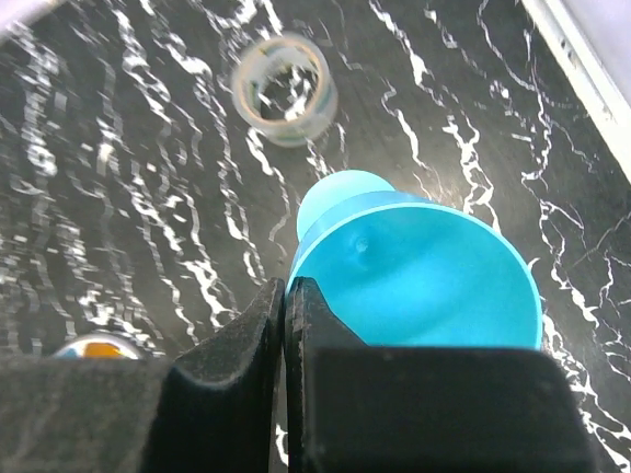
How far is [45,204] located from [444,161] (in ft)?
1.468

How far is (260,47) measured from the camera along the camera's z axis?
404 millimetres

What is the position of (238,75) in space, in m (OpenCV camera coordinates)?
(-0.073, -0.152, 0.405)

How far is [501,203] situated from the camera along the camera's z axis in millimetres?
388

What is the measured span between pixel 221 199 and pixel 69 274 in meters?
0.201

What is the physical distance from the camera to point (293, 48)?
402 mm

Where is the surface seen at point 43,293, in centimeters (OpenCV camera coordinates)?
(-31.2, 6.6, 48.7)

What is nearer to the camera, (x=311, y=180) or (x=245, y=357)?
(x=245, y=357)

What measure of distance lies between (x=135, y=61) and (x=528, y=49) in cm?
41.3

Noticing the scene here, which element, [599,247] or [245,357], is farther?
[599,247]

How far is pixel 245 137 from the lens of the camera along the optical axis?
0.448 meters

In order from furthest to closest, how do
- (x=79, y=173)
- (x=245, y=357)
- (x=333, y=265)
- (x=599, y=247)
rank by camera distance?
(x=79, y=173)
(x=599, y=247)
(x=333, y=265)
(x=245, y=357)

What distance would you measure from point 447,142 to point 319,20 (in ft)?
0.606

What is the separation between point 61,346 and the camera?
477mm

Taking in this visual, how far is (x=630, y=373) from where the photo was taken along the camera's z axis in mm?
355

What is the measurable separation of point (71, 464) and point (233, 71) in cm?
47.6

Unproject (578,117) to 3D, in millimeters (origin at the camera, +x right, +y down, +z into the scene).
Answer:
(233, -105, 380)

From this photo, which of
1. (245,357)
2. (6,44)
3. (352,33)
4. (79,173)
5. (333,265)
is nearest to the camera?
(245,357)

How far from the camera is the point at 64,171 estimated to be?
0.496m

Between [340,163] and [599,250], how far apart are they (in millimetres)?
241

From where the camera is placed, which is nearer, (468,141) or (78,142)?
(468,141)

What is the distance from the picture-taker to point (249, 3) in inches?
18.14

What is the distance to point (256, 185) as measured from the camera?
441mm
